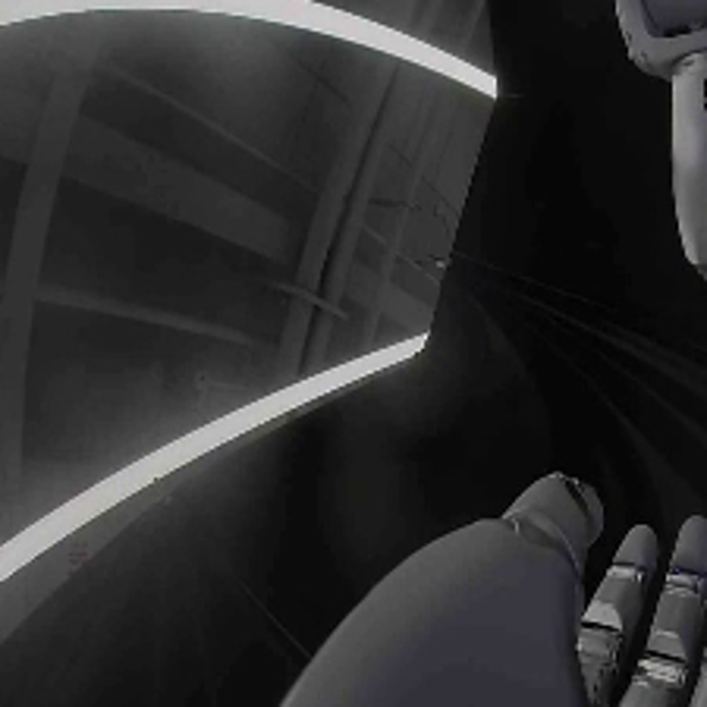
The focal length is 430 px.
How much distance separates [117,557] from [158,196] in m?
1.437

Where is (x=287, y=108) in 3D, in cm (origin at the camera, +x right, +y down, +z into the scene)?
(-39.4, -104.1, 229.8)

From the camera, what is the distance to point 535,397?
111.8cm

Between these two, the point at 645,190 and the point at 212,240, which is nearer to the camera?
the point at 645,190

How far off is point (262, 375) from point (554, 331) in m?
1.691

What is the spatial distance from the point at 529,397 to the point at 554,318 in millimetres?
252

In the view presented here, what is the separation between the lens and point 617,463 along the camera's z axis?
2.944 feet

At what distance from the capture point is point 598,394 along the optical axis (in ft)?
3.373

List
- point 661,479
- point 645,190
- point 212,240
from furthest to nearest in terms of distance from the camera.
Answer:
point 212,240 > point 645,190 > point 661,479

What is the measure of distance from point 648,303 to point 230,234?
1.874 metres

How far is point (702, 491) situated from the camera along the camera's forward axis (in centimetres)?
74.5

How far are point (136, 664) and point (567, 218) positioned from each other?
1.507m

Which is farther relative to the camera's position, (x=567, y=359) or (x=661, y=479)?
(x=567, y=359)

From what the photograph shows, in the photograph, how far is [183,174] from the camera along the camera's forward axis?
197.0 centimetres

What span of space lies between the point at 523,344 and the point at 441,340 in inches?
11.42

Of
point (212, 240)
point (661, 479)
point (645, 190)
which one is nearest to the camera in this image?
point (661, 479)

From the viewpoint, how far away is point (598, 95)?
4.093 ft

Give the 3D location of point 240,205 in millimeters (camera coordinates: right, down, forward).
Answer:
(-579, -597, 2212)

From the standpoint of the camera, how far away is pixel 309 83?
7.727 ft

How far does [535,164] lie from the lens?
1.439 metres

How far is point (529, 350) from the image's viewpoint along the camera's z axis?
48.25 inches

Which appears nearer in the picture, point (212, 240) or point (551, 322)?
point (551, 322)

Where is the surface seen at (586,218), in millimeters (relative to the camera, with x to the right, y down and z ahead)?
(721, -392, 1278)
